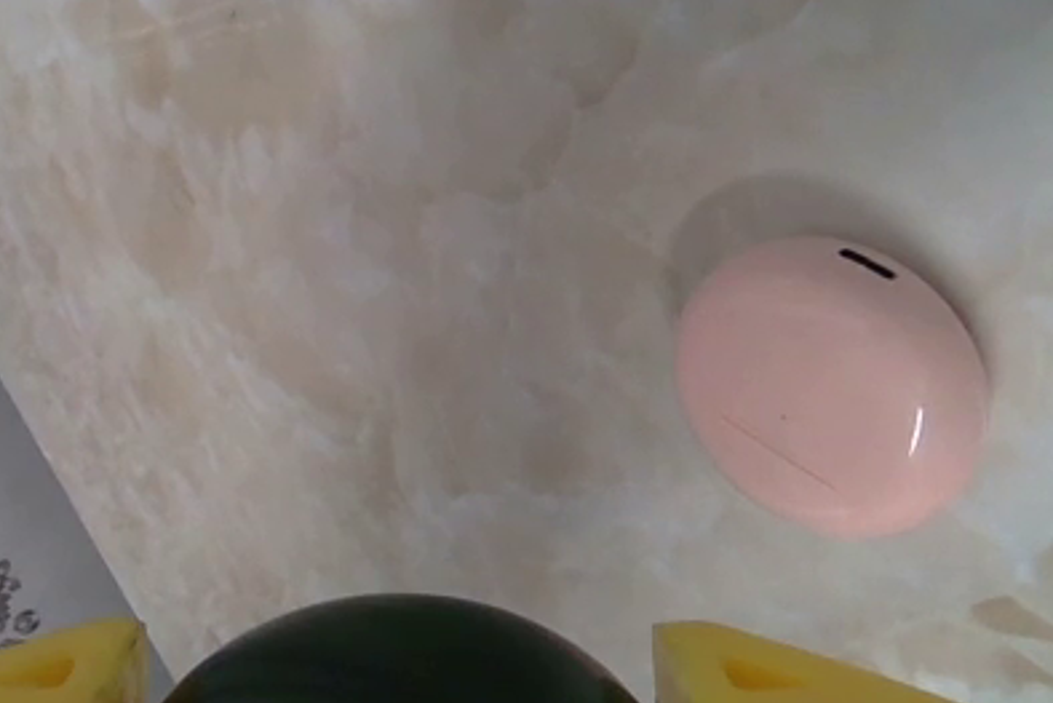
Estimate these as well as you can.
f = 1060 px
(1) If you stood behind the camera looking the way it points, which hand would be on the side of the pink case seen at x=835, y=386: right or left?
Solution: right
(2) Where, left or right, would the pink case seen at x=835, y=386 be in a left-right mirrored copy of the picture?
Solution: left
